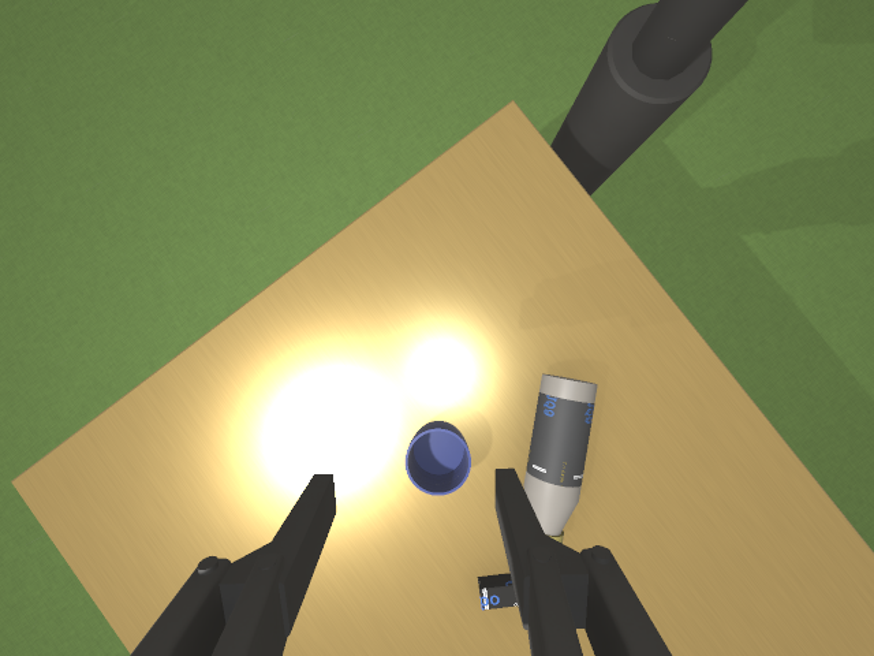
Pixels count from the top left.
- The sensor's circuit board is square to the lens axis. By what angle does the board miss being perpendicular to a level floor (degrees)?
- About 88 deg.
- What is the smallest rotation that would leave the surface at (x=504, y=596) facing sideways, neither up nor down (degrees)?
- About 90 deg.
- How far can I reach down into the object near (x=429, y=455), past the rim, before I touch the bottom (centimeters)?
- About 3.6cm.
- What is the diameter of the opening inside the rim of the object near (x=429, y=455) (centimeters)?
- About 4.8cm.
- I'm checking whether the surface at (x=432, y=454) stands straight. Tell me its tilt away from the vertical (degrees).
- About 90 deg.
